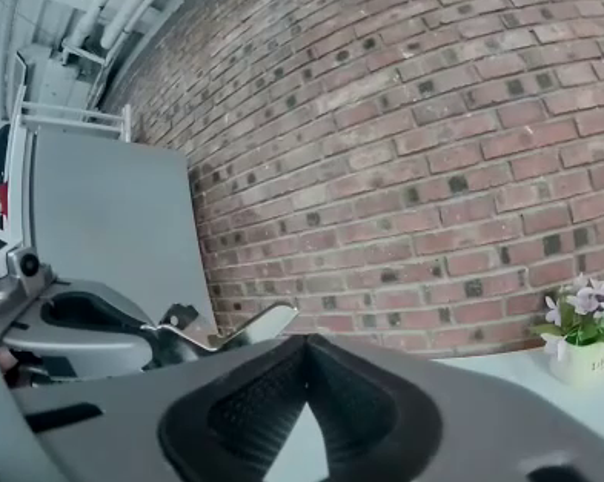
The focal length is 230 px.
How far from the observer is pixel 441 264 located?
476 millimetres

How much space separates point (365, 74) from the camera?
1.613 feet

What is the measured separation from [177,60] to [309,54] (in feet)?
2.611

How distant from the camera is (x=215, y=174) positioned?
2.606ft

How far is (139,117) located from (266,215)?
1.143 meters

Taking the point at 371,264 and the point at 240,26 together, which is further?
the point at 240,26

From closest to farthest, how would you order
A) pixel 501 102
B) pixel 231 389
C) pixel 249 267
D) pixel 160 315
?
pixel 231 389 → pixel 501 102 → pixel 160 315 → pixel 249 267

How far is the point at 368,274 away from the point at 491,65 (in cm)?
58.3

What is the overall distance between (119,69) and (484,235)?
247.1 cm

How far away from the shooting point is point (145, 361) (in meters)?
0.136

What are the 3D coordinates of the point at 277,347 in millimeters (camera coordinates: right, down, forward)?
(-10, 43, 89)

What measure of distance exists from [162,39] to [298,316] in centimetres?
164.6

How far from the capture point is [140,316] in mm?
150

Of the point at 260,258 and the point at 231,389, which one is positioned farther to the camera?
the point at 260,258

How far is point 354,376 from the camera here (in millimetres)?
67

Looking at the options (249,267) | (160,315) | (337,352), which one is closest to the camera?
(337,352)

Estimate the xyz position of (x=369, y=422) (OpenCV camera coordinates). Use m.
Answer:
(0.020, 0.056, 0.060)

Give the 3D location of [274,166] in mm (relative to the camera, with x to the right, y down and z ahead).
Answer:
(-83, -221, 664)

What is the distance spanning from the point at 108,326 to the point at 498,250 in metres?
0.624

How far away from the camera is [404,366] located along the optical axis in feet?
0.219

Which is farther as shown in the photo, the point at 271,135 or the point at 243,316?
the point at 243,316

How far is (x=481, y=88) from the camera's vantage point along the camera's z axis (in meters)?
0.368

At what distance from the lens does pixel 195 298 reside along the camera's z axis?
2.417 feet
